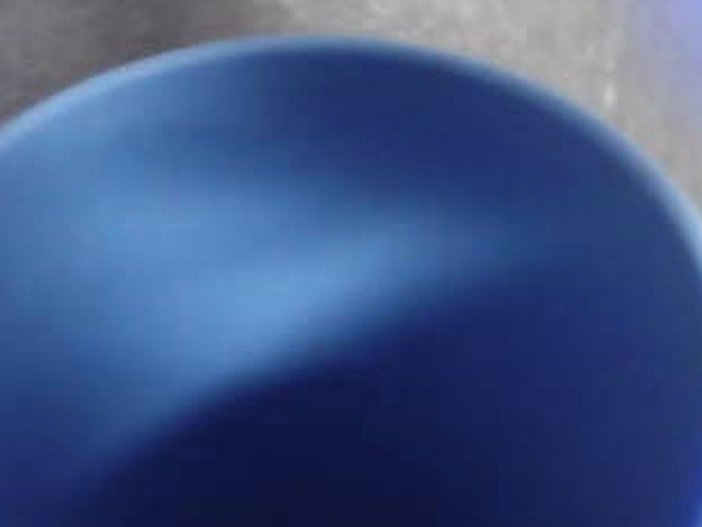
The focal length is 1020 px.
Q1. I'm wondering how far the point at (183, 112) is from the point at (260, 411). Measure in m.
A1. 0.047 m.

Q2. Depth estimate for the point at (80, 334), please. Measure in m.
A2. 0.109 m.

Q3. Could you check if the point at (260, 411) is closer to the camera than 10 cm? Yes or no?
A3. No.

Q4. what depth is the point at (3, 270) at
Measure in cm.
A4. 9.7 cm.

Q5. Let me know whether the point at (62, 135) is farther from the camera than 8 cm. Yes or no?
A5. Yes.

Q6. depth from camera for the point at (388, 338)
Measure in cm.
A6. 12.5 cm.

